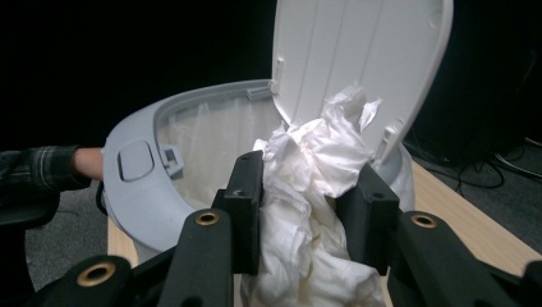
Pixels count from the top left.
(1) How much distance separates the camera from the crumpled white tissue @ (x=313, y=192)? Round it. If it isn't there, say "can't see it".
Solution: 9 centimetres
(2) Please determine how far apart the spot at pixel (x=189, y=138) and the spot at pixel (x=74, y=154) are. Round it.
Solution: 28 centimetres
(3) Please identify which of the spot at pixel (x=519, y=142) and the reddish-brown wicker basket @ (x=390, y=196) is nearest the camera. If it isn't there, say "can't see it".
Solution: can't see it
